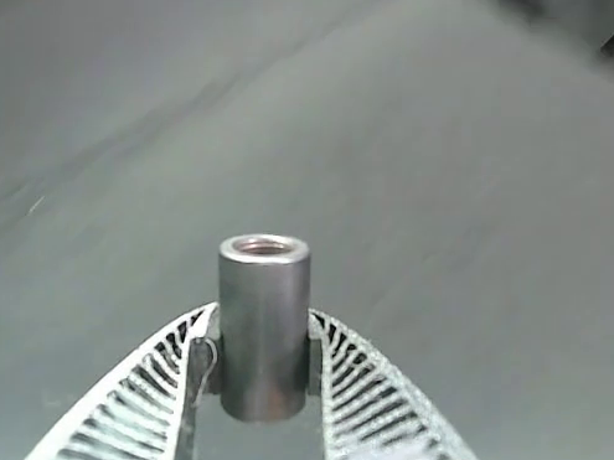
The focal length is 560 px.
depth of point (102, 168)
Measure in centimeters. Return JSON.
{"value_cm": 28.6}
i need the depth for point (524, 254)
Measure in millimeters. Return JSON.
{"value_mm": 287}
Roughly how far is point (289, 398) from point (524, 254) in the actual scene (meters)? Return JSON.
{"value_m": 0.201}
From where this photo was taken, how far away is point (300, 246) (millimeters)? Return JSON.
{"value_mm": 121}
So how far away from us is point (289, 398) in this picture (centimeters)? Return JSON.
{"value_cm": 12.2}
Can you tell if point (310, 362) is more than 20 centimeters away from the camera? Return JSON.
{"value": false}
